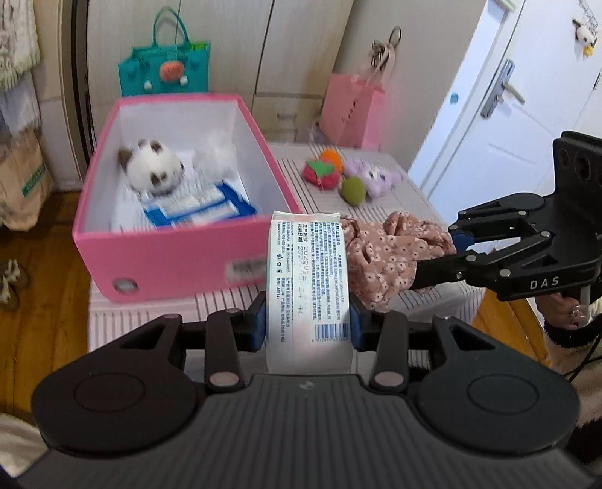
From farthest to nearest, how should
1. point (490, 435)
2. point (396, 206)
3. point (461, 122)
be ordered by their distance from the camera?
point (461, 122) > point (396, 206) > point (490, 435)

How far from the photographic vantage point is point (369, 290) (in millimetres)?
162

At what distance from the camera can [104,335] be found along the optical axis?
0.219 m

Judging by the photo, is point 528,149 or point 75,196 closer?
point 528,149

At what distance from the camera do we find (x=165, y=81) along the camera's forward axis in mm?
712

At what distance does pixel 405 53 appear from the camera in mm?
749

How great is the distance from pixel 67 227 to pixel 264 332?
134.7cm

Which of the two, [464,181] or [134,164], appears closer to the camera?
[134,164]

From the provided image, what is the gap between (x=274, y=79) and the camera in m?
1.070

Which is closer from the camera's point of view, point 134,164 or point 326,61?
point 134,164

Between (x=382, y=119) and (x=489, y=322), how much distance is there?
117.8 centimetres

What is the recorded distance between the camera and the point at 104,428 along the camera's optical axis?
3.4 cm

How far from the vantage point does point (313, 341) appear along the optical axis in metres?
0.128

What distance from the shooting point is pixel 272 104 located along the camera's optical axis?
3.811ft

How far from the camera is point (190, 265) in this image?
0.790 ft

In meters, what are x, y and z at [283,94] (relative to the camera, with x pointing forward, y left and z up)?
(1.145, 0.092, 0.615)

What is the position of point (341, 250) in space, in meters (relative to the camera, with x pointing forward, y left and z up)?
(0.150, -0.020, -0.010)

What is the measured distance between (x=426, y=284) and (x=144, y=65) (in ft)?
2.999

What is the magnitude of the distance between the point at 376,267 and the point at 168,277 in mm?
189

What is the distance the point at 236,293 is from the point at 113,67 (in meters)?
1.010

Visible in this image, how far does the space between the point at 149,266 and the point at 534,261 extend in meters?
0.291

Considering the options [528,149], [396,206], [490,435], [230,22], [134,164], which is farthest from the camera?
[528,149]

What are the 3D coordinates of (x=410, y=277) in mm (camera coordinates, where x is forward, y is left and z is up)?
(166, -67, -28)
